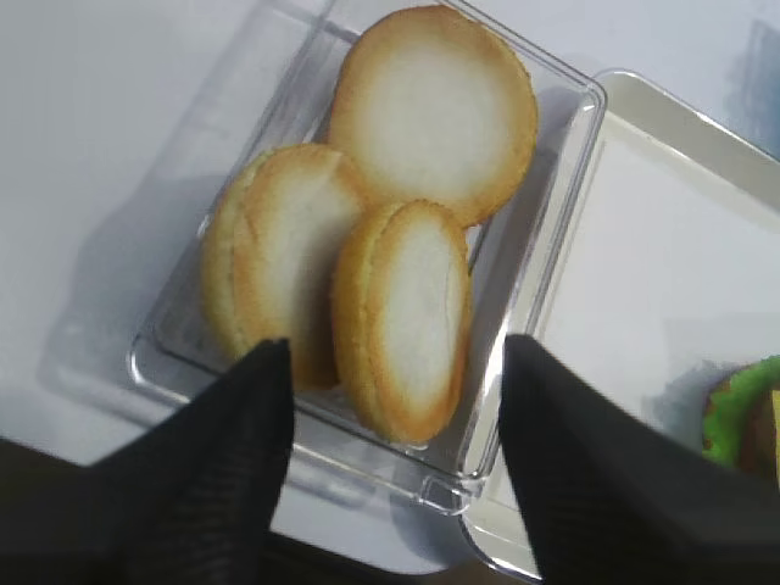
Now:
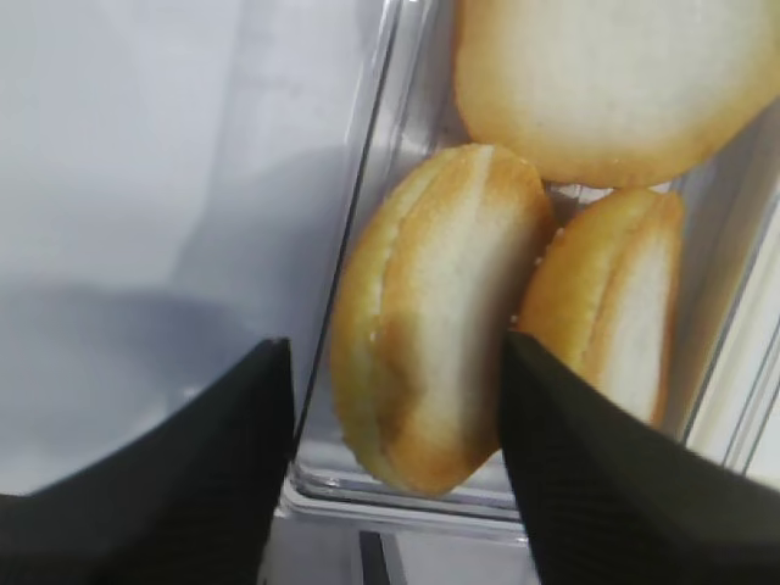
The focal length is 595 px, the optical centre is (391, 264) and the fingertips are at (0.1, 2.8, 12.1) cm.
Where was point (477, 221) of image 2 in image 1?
[325, 188]
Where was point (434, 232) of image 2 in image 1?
[296, 176]
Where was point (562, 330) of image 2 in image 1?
[358, 246]
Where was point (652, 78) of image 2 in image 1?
[446, 157]
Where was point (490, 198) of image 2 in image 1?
[337, 181]
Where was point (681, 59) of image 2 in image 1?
[462, 148]
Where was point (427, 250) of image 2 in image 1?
[288, 182]
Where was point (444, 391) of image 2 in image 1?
[281, 280]
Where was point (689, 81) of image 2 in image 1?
[467, 163]
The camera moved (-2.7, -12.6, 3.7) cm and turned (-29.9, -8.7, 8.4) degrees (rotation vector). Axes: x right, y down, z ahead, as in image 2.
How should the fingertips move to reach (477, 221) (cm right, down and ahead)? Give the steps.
In image 1: (325, 188)
Lens distortion: small
With the camera's turn undone = (325, 188) rotated by (29.9, 8.7, -8.4) degrees = (373, -177)
Parallax in y = -177 - 221 = -398 px
Pixels from centre = -177 - 264 = -441 px
Depth = (focal length * move down - pixels from centre * move ahead) / parallax = (595 * (-12.6) - (-441) * 3.7) / (-398) = (-7497 - (-1631.7)) / (-398) = -5865.3 / (-398) = 14.7 cm
Right of the camera = (x - centre x) * depth / focal length = (477 - 391) * 14.7 / 595 = 2.1 cm
Down from the camera = (y - centre y) * depth / focal length = (221 - 264) * 14.7 / 595 = -1.1 cm
Offset = (right, down, depth) - fingertips = (2.1, -1.1, 14.7) - (0.1, 2.8, 12.1) = (2.0, -3.9, 2.6) cm
Would closing now pinch that exact spot? no
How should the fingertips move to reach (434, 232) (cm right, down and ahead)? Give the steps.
In image 1: (296, 176)
Lens distortion: small
With the camera's turn undone = (296, 176) rotated by (29.9, 8.7, -8.4) degrees = (336, -187)
Parallax in y = -187 - 232 = -419 px
Pixels from centre = -187 - 264 = -451 px
Depth = (focal length * move down - pixels from centre * move ahead) / parallax = (595 * (-12.6) - (-451) * 3.7) / (-419) = (-7497 - (-1668.7)) / (-419) = -5828.3 / (-419) = 13.9 cm
Right of the camera = (x - centre x) * depth / focal length = (434 - 391) * 13.9 / 595 = 1.0 cm
Down from the camera = (y - centre y) * depth / focal length = (232 - 264) * 13.9 / 595 = -0.7 cm
Offset = (right, down, depth) - fingertips = (1.0, -0.7, 13.9) - (0.1, 2.8, 12.1) = (0.9, -3.5, 1.8) cm
Would closing now pinch that exact spot? no
